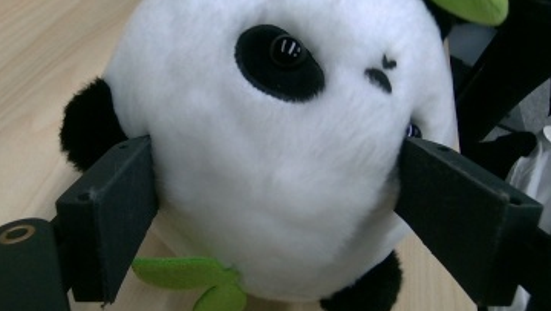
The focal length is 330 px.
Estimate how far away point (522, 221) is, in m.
0.061
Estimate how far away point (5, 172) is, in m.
0.157
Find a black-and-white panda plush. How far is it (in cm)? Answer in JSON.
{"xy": [277, 75], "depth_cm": 8.2}
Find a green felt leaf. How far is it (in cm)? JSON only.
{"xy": [167, 273], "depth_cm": 9.1}
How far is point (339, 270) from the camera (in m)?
0.091
